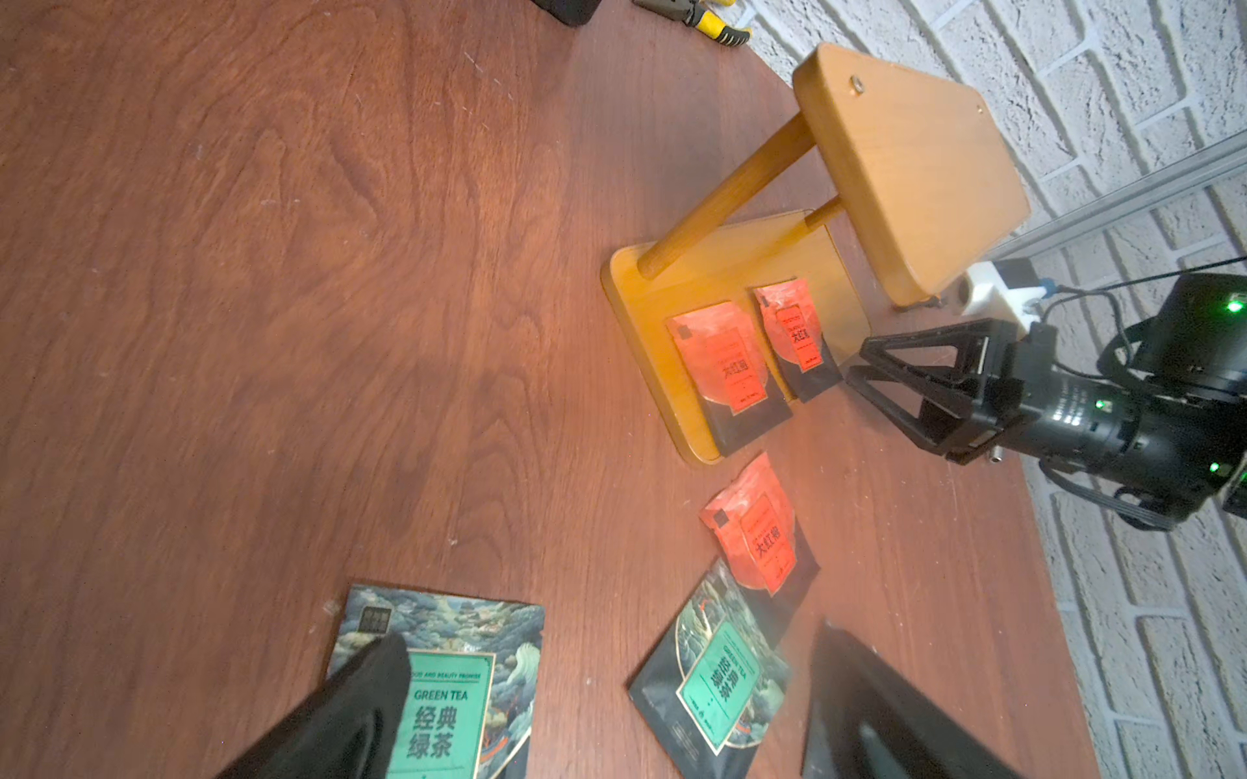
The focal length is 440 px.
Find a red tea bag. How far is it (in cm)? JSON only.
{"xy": [716, 333], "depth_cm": 29.4}
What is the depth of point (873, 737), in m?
0.07
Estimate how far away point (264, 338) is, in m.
0.17
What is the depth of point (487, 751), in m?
0.17
